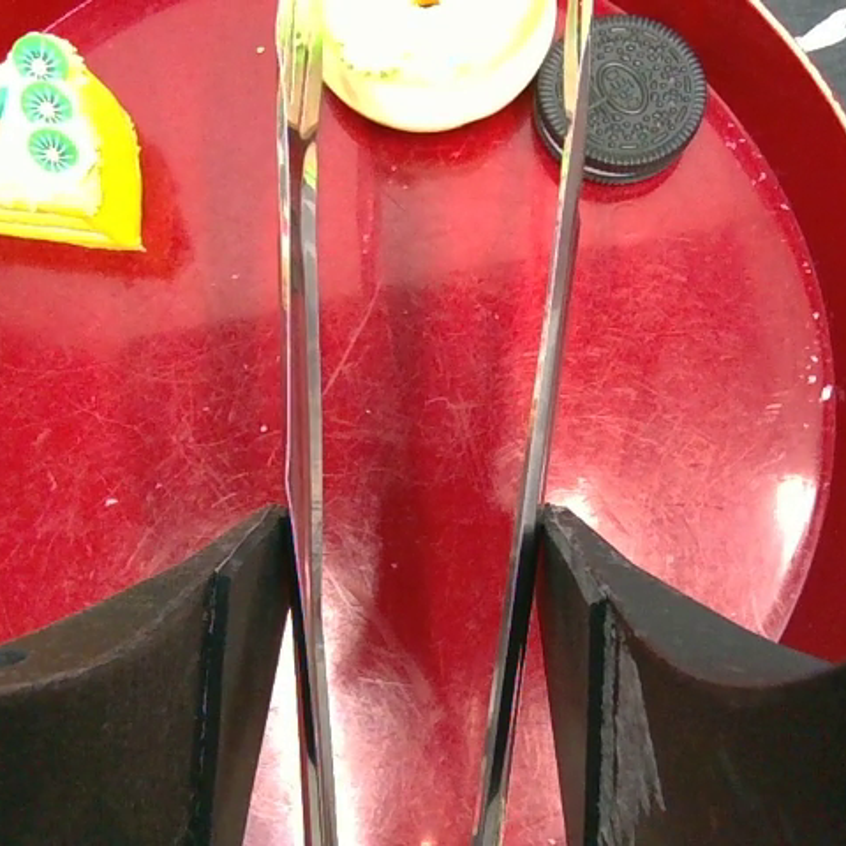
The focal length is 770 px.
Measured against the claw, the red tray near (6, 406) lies left.
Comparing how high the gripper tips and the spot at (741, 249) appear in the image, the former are lower.
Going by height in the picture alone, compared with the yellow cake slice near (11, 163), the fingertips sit lower.
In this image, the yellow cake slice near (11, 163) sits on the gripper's left.
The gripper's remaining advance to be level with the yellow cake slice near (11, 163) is 9 centimeters.
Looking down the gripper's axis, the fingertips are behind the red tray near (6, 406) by 6 centimeters.
